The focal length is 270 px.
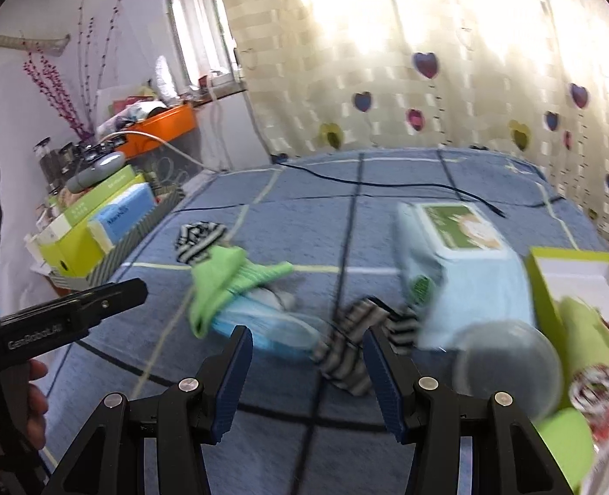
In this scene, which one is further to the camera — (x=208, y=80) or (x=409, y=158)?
(x=208, y=80)

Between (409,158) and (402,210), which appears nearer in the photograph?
(402,210)

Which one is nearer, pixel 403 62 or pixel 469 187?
pixel 469 187

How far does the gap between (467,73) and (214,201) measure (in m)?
0.571

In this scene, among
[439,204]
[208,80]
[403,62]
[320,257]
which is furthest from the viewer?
[208,80]

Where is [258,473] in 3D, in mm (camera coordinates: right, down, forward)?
(-31, 146, 126)

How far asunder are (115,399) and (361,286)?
222 mm

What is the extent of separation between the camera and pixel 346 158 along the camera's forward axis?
1.729ft

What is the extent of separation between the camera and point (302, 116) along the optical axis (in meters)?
0.531

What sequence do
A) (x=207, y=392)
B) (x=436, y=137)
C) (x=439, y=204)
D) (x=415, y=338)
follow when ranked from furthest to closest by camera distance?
(x=436, y=137) > (x=439, y=204) > (x=415, y=338) > (x=207, y=392)

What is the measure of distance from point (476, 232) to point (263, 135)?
53.7 centimetres

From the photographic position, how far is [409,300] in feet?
0.688

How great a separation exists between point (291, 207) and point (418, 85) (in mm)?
396

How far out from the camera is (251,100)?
0.529 m

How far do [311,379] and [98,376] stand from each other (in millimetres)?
238

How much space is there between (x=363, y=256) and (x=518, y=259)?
0.162 m

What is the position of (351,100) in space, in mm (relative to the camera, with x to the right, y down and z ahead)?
(96, -308, 490)

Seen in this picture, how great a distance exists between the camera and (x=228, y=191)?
20.16 inches

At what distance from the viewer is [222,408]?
6.8 cm

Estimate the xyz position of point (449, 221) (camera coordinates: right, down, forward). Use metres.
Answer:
(0.120, -0.023, 0.198)

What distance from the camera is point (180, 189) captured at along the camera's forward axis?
22.21 inches

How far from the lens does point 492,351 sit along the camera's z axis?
0.112m

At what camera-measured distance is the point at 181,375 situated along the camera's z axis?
200 mm
